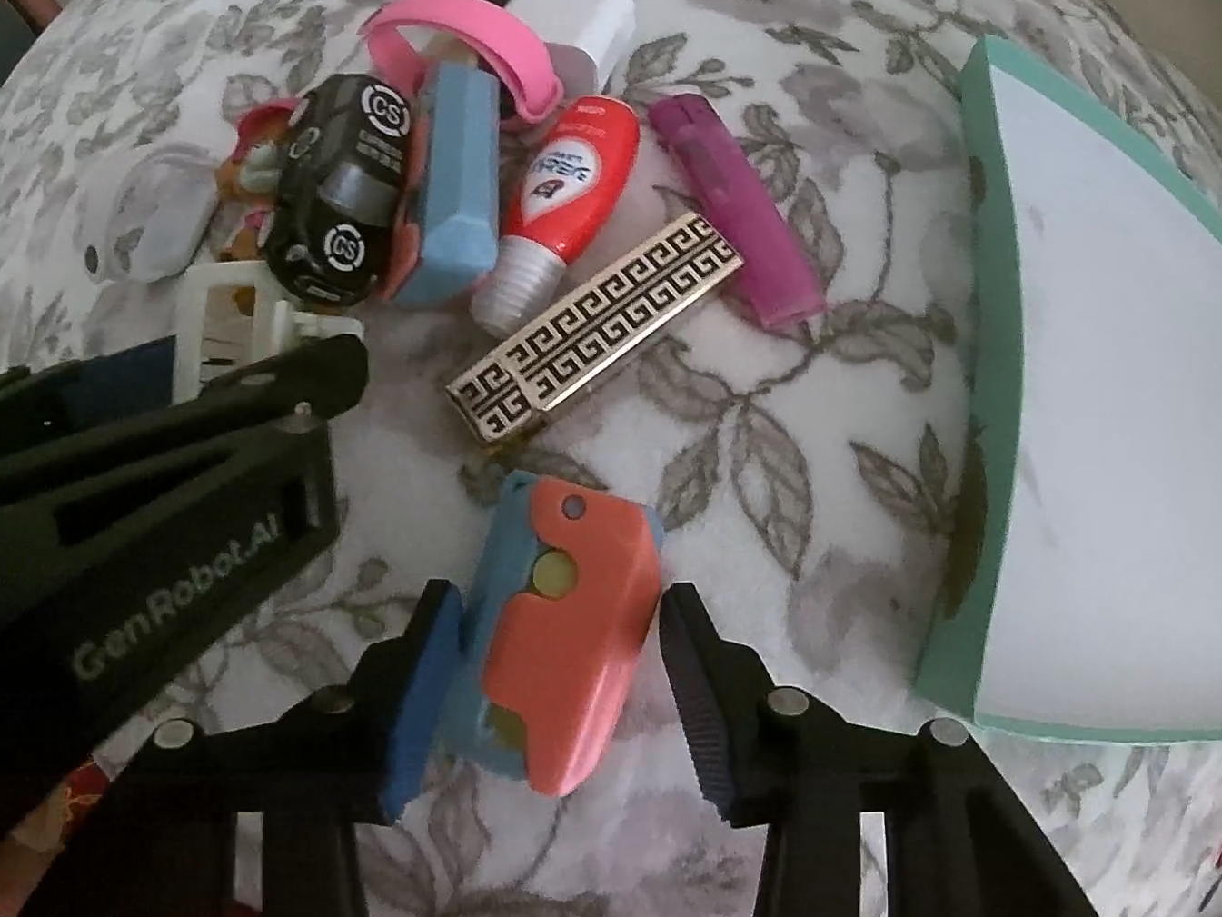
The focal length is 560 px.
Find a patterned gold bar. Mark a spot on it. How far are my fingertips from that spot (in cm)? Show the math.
Where the fingertips would meet: at (560, 602), depth ≈ 12.9 cm
Patterned gold bar: at (599, 326), depth ≈ 13.0 cm
Forward = object depth − fingertip depth = 13.0 − 12.9 = 0.1 cm
Right of the fingertips ≈ 0.9 cm
Down from the fingertips ≈ -6.5 cm
Distance = √(forward² + right² + down²) = √(0.1² + 0.9² + (-6.5)²) = 6.6 cm
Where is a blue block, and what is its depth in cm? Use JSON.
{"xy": [458, 181], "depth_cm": 11.9}
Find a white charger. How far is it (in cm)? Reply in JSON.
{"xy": [572, 21], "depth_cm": 13.8}
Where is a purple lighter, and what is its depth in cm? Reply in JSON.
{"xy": [735, 216], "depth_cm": 13.8}
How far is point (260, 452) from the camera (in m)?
0.067
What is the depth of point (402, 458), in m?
0.146
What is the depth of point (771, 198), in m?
0.147
